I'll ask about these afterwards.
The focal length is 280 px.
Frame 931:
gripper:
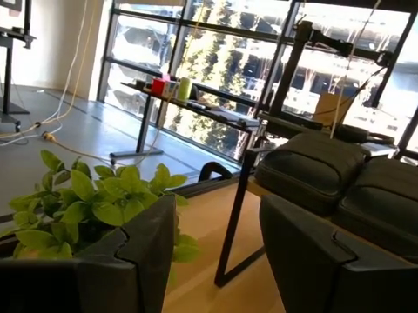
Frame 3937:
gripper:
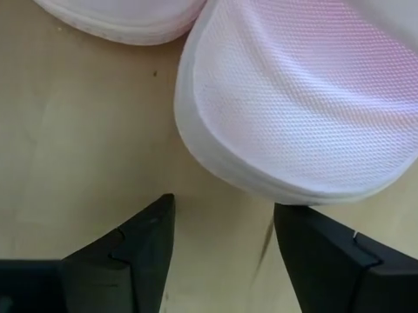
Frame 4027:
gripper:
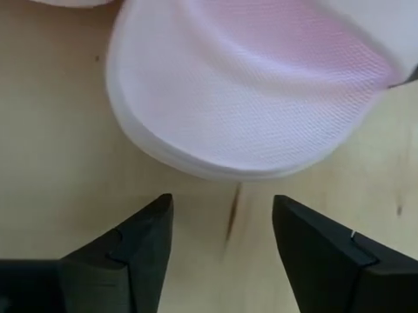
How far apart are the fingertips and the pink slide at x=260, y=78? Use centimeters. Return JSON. {"estimate_cm": 5.1}
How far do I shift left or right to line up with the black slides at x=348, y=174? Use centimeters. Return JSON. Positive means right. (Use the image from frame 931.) {"right_cm": 14.7}
